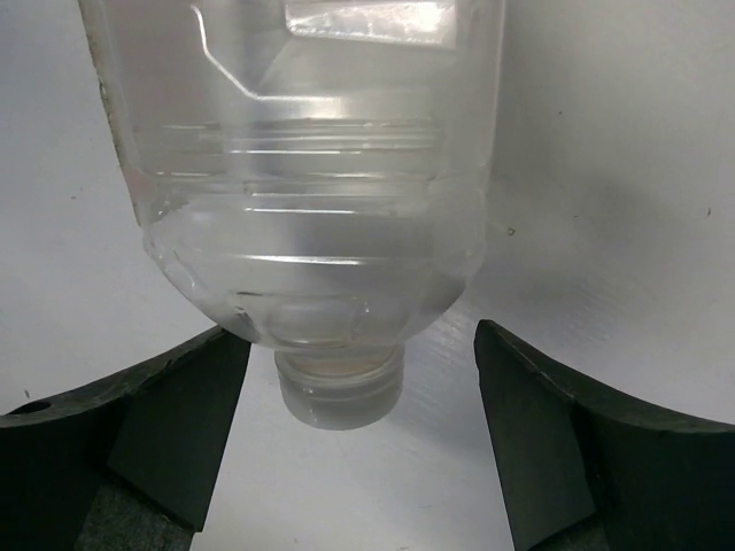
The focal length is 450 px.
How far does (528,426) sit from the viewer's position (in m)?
0.097

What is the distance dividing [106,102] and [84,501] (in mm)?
136

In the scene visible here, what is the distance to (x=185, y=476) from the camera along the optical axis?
0.102 meters

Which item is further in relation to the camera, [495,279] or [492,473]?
[492,473]

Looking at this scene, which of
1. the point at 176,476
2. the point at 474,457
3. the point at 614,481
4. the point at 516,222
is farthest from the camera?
the point at 474,457

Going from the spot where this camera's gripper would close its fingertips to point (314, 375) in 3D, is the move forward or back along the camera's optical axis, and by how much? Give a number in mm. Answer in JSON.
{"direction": "back", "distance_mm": 24}

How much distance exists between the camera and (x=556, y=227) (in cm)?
15.5

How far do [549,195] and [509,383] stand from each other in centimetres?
7.1

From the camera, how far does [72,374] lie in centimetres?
21.4

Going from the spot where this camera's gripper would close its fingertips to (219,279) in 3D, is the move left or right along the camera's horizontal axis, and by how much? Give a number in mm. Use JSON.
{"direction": "left", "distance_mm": 29}

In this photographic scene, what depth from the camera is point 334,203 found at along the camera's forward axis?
9.2 centimetres

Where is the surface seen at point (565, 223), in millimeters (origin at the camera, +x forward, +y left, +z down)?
(153, -64, -17)

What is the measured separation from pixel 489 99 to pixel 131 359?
0.187 metres

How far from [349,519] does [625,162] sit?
206 millimetres

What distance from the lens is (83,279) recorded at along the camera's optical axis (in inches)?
7.50

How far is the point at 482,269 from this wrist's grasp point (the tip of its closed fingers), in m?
0.051

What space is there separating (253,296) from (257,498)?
177 millimetres

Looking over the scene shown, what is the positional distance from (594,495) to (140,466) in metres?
0.079

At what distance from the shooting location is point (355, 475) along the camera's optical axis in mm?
216

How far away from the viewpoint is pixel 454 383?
0.611 feet

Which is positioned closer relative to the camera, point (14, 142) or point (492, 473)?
point (14, 142)

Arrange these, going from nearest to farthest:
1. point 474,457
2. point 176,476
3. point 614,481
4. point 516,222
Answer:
point 614,481
point 176,476
point 516,222
point 474,457

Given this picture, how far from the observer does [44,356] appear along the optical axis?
0.212m

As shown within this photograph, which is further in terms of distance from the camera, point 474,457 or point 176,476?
point 474,457

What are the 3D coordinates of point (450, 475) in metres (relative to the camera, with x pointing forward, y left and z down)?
(0.207, -0.034, 0.094)

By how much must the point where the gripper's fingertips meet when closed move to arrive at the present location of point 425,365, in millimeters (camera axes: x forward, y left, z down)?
(35, -25, 19)

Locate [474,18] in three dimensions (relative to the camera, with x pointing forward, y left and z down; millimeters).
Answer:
(129, -28, -73)
